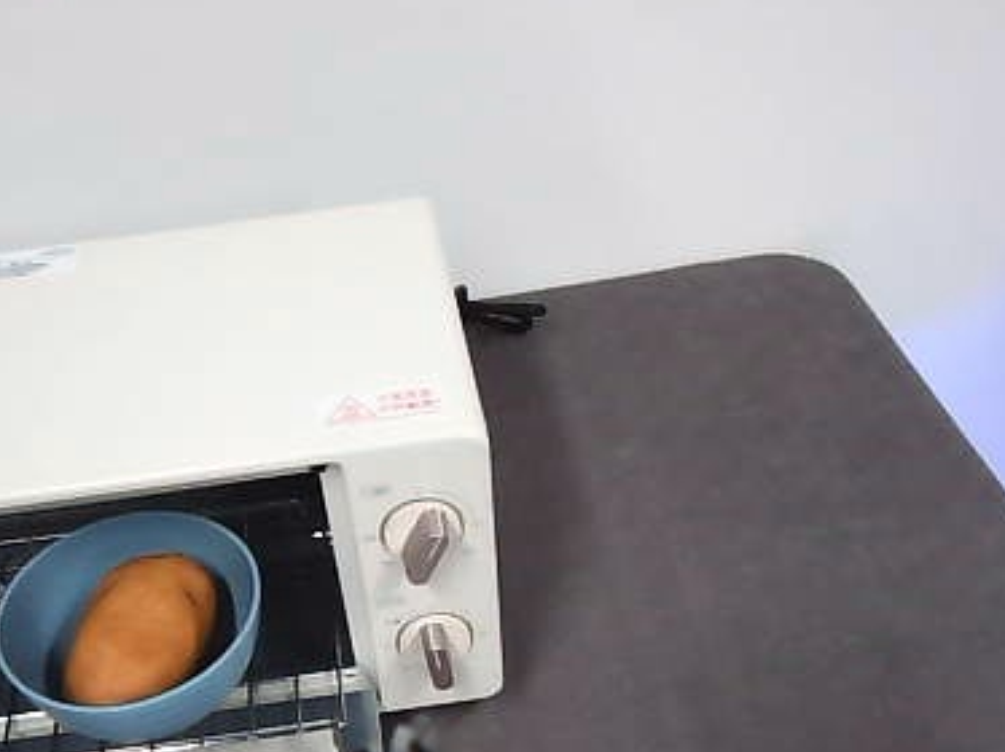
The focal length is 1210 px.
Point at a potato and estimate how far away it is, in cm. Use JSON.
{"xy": [141, 640], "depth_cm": 54.3}
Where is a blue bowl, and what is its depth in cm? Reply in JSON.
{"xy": [44, 600], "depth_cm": 57.7}
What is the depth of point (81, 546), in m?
0.579
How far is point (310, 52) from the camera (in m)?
0.794
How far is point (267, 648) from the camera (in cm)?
64.7
